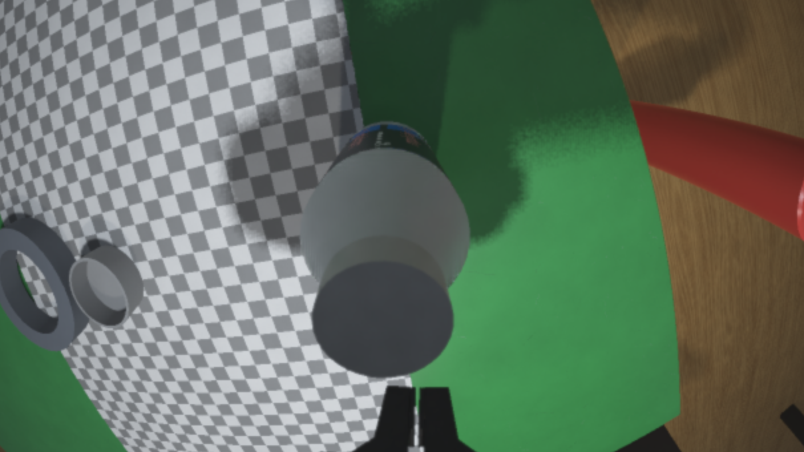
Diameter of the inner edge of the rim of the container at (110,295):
5.1 centimeters
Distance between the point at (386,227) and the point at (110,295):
25.9 centimeters
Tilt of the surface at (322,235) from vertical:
25°
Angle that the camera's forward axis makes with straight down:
21°
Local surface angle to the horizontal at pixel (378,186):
65°
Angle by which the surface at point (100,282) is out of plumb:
90°
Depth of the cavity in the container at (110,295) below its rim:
1.8 centimeters
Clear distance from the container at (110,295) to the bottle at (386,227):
15.9 centimeters
